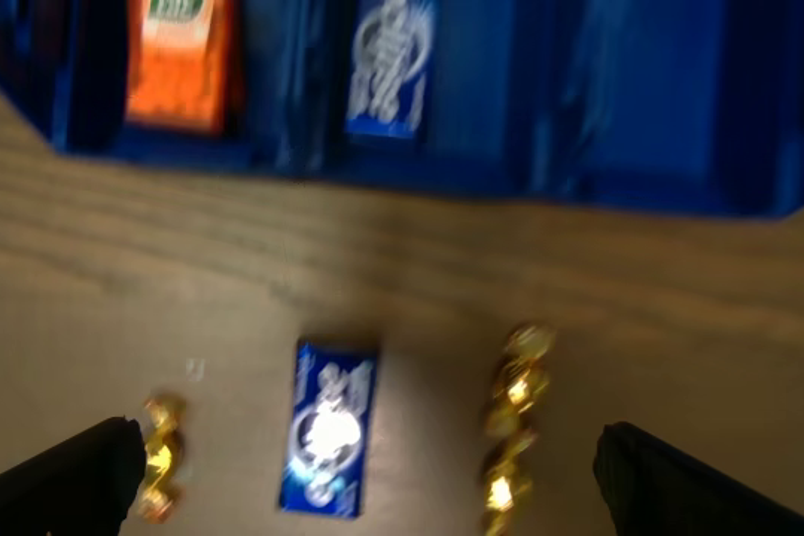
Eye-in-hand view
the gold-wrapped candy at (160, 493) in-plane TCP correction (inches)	4.0 to the left / 5.0 down
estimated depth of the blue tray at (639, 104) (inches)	9.0
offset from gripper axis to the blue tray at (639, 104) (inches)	4.8 to the right / 1.4 up
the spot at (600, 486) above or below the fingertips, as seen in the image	below
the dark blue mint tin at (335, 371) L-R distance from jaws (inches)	0.7 to the left
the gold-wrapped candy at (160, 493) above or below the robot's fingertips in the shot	below
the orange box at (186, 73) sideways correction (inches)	2.9 to the left
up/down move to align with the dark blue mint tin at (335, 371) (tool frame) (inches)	2.4 down
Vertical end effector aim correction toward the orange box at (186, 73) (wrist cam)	up
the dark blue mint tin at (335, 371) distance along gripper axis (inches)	3.5
